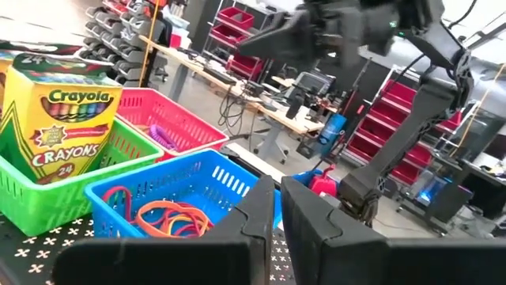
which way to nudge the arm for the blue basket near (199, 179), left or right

left

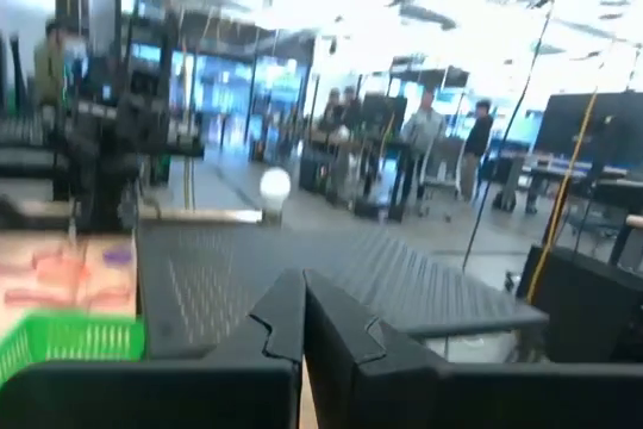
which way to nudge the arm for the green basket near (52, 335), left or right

left

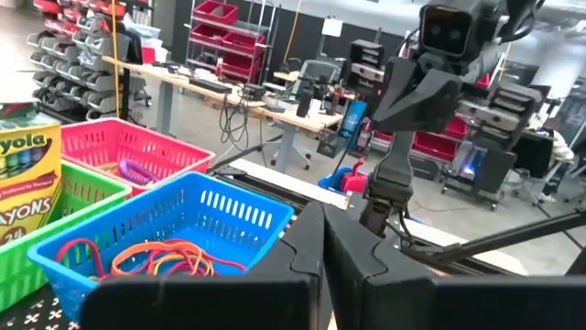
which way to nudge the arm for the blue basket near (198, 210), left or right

left

